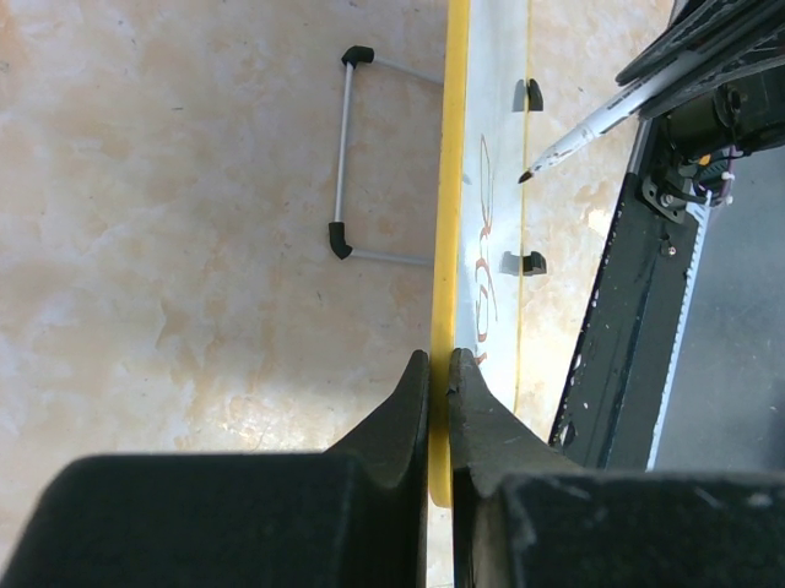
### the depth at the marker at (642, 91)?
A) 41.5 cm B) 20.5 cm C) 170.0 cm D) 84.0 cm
B

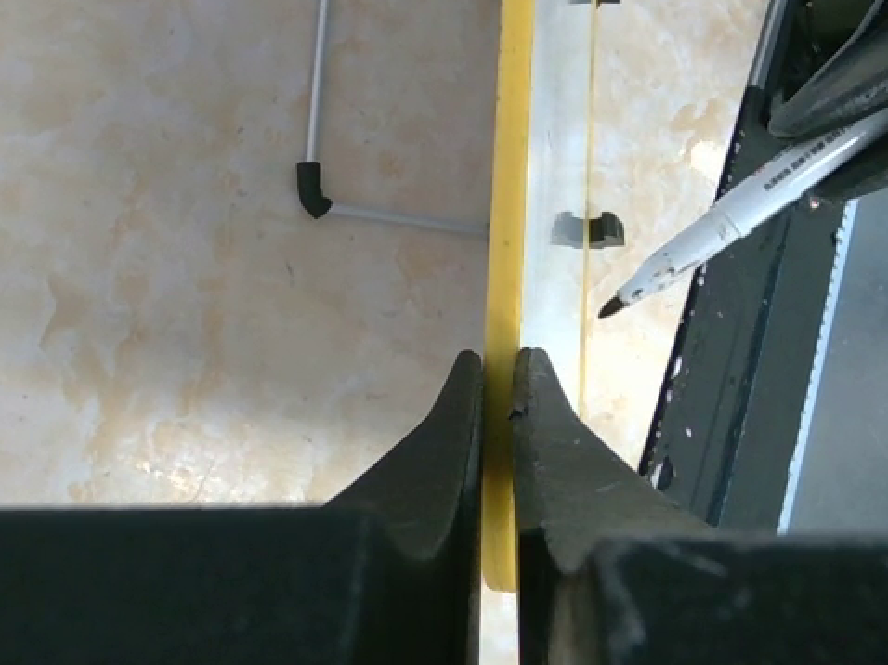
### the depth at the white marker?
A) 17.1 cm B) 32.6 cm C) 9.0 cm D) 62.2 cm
A

